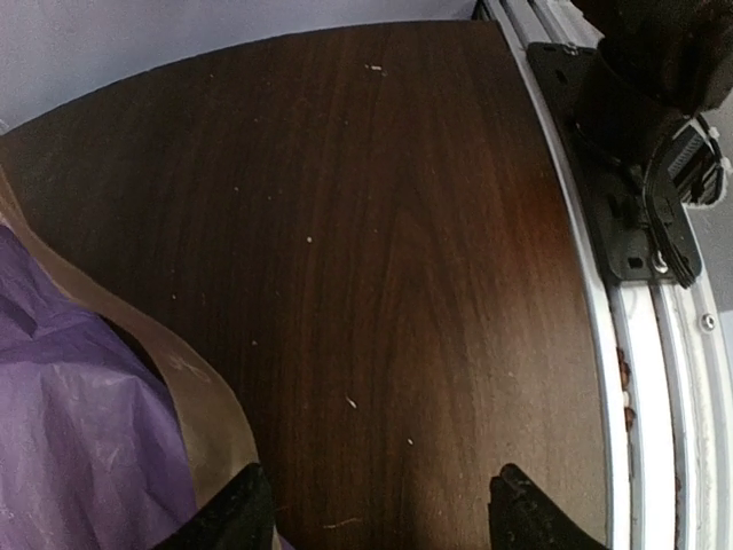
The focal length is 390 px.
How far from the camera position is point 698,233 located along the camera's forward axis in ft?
0.595

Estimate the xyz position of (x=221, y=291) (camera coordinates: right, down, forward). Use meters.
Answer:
(-0.084, 0.002, 0.198)

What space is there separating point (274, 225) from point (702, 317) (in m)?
0.250

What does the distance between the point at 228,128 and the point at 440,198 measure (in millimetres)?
157

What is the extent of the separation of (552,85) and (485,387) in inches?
8.12

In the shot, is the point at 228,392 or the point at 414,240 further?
the point at 414,240

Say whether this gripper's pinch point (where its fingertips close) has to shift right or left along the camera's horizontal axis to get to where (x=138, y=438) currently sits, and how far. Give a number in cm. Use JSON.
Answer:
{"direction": "left", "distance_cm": 9.3}

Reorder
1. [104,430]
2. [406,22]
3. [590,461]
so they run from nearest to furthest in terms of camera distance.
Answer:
[104,430], [590,461], [406,22]

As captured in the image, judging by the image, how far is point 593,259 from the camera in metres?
0.187

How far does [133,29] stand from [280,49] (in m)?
0.202

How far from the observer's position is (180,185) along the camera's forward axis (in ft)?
0.751

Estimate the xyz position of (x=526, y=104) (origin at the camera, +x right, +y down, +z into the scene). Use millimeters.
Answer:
(103, -124, 230)

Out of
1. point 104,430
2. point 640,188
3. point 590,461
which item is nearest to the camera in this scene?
point 104,430

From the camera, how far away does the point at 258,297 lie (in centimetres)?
19.5

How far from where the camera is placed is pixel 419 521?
15.0 centimetres

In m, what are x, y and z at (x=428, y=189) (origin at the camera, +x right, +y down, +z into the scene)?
(0.030, -0.055, 0.210)

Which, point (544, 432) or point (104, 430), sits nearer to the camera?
point (104, 430)

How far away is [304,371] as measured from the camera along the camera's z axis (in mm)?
179

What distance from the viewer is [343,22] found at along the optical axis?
313 mm

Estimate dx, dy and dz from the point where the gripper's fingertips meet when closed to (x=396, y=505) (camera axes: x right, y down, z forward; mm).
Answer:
(8, 45, 60)

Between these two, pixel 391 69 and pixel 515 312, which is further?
pixel 391 69

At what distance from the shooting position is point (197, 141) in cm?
24.2

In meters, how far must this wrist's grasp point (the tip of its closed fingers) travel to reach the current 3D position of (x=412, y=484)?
0.074

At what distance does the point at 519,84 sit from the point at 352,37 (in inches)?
5.52

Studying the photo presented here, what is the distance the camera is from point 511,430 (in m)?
0.161

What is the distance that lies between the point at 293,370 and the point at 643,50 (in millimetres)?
214

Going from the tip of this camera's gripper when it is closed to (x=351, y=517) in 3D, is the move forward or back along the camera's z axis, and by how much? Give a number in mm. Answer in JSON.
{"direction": "forward", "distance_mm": 60}
